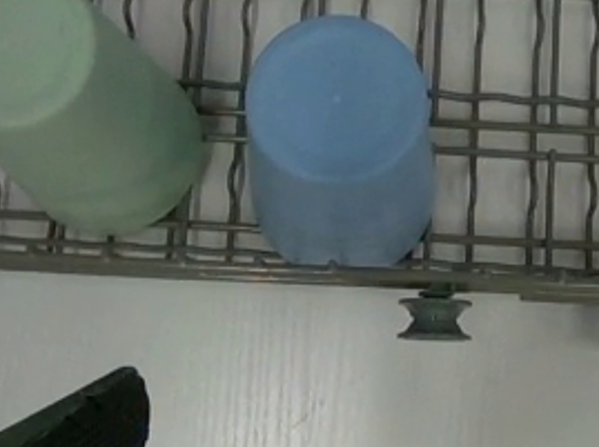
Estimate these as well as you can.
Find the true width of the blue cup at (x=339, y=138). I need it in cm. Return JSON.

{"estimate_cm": 6}

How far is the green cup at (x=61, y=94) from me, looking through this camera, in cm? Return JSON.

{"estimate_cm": 29}

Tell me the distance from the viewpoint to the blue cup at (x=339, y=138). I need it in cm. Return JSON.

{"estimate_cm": 29}

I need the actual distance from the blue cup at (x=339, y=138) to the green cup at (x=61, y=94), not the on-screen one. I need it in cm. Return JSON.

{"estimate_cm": 9}

